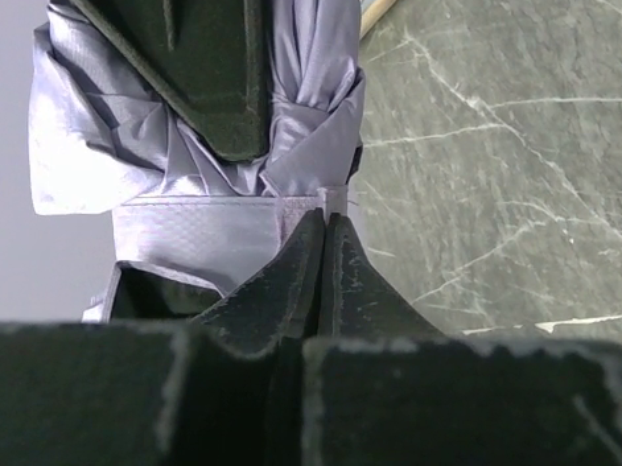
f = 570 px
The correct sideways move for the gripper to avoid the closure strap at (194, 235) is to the right.
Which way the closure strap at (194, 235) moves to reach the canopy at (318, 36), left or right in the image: right.
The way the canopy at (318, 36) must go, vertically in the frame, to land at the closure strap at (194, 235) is down.
